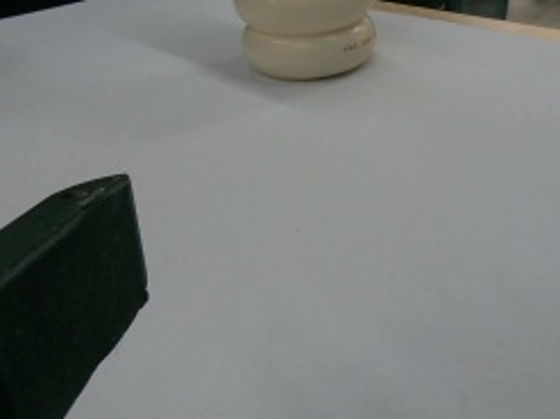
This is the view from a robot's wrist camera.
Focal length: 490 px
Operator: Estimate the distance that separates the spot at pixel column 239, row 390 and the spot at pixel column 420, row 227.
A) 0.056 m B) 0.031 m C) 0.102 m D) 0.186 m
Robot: C
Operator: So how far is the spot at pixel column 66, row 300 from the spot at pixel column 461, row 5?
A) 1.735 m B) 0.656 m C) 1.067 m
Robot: A
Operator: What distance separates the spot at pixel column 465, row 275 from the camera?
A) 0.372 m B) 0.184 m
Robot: B
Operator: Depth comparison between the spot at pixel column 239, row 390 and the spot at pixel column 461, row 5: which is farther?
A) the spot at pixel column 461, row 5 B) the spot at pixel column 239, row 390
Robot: A
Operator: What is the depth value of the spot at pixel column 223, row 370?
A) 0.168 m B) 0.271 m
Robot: A
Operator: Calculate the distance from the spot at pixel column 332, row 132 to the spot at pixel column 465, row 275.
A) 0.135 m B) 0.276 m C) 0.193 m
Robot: A
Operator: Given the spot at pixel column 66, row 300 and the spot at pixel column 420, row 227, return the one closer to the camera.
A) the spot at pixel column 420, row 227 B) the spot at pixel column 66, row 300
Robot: B
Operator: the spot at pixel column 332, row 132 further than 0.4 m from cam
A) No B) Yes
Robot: A
